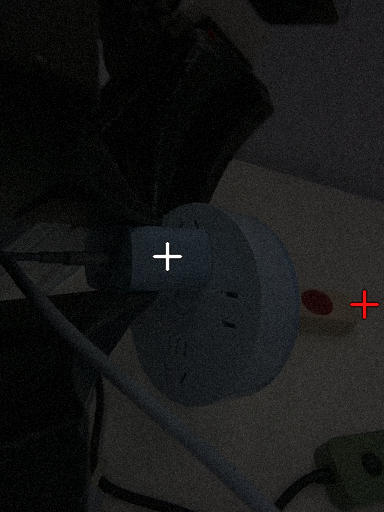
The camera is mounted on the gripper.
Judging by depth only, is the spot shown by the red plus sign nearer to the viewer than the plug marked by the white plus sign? Nope
